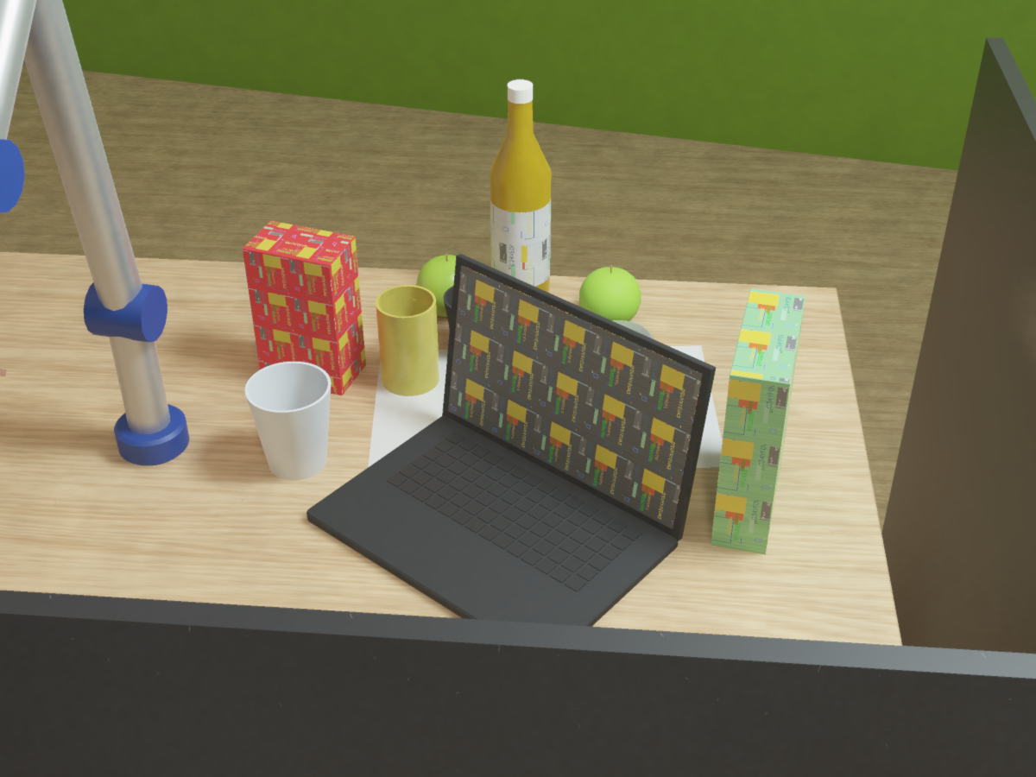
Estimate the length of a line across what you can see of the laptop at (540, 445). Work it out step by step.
True size ≈ 33.0 cm
Opposite edges: (446, 607), (613, 321)
Size in pixels = √((613 − 446)² + (607 − 321)²) = 331 px
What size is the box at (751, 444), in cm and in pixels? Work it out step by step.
True size ≈ 26.7 cm
Opposite edges: (736, 549), (774, 292)
Size in pixels = √((774 − 736)² + (549 − 292)²) = 260 px
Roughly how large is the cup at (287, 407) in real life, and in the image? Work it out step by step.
True size ≈ 12.9 cm
Opposite edges: (287, 362), (287, 479)
Size in pixels = 479 − 362 = 117 px
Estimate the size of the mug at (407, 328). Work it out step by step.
True size ≈ 13.1 cm
Opposite edges: (404, 285), (412, 395)
Size in pixels = √((412 − 404)² + (395 − 285)²) = 110 px
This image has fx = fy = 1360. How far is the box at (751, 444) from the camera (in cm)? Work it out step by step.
Depth = focal length × true size / size in pixels = 1360 × 26.7 / 260 = 139.7 cm
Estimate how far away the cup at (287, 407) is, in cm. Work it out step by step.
Depth = focal length × true size / size in pixels = 1360 × 12.9 / 117 = 149.9 cm
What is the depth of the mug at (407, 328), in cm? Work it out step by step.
Depth = focal length × true size / size in pixels = 1360 × 13.1 / 110 = 162.0 cm
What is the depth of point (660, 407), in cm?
136.5
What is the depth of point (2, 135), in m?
1.126
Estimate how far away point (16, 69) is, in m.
1.139
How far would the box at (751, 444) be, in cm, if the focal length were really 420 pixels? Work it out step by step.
Depth = focal length × true size / size in pixels = 420 × 26.7 / 260 = 43.1 cm
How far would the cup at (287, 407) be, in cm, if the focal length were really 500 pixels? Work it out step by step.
Depth = focal length × true size / size in pixels = 500 × 12.9 / 117 = 55.1 cm
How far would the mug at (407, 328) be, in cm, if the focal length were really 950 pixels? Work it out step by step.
Depth = focal length × true size / size in pixels = 950 × 13.1 / 110 = 113.1 cm
